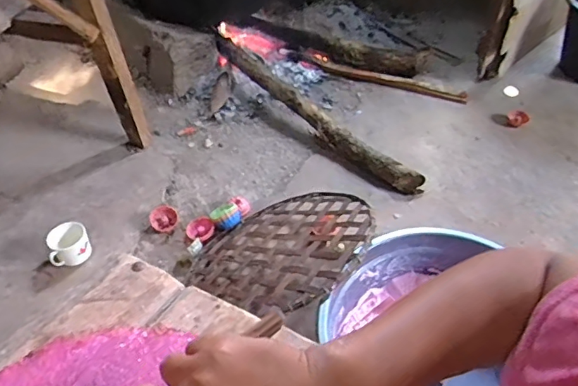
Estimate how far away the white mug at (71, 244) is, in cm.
106.8
